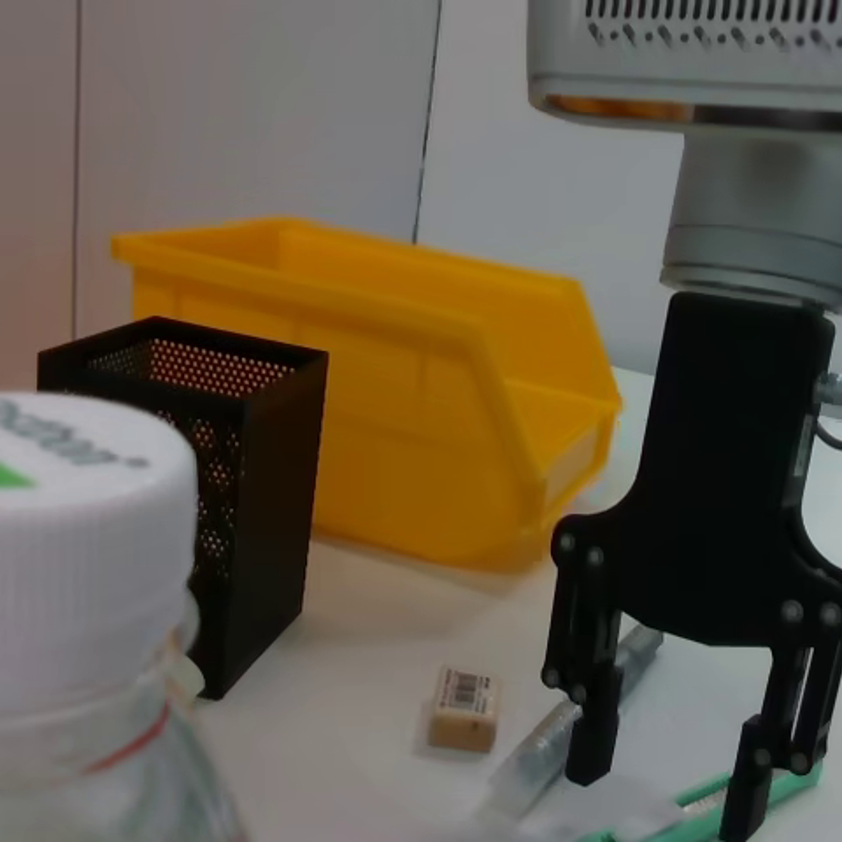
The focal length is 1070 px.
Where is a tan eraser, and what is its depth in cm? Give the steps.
Location: (465, 707)
Endpoints: (457, 750), (473, 674)
Size in pixels = sqrt((473 - 457)^2 + (750 - 674)^2) = 78 px
Physical size ≈ 2.8 cm
Depth = focal length * physical size / size in pixels = 1070 * 2.8 / 78 = 38.4 cm
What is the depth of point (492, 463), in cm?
46.4
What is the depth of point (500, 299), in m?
0.58
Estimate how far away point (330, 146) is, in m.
0.80
